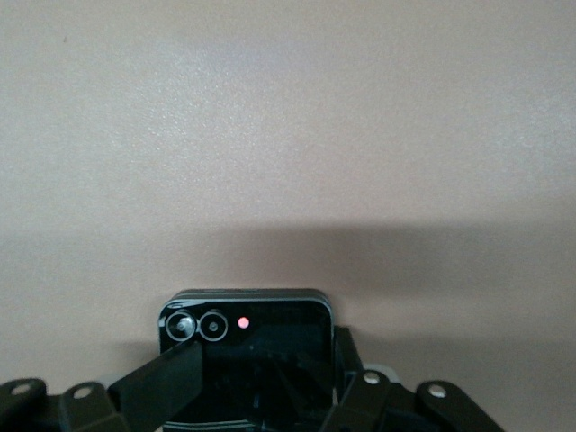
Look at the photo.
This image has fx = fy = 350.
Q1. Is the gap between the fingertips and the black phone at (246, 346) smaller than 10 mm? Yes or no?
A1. No.

